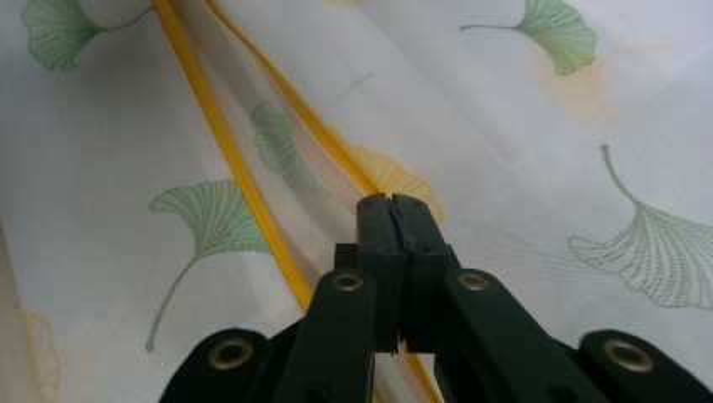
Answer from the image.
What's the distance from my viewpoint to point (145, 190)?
13.3 cm
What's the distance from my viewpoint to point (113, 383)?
10.9 cm
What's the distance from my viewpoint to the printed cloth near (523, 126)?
13.7 cm
